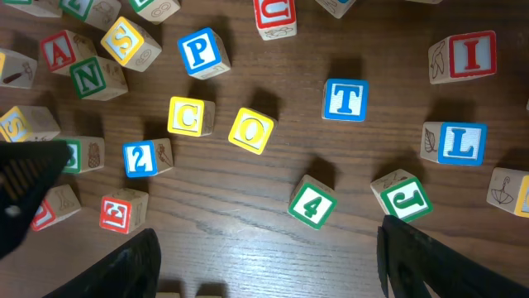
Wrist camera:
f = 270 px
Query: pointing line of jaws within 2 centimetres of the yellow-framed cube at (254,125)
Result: yes
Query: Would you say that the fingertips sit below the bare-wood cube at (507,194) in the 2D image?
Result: Yes.
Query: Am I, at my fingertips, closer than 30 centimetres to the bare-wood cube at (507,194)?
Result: yes
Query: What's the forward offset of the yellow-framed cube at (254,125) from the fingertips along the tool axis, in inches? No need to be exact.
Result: Approx. 5 inches.
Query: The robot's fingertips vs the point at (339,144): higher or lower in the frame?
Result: The robot's fingertips are lower in the frame.
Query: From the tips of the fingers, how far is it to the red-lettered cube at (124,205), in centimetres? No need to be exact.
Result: 19 centimetres from the fingertips.
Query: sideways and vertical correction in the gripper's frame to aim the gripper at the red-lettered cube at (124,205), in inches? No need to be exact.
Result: Go 5 inches left and 3 inches down.
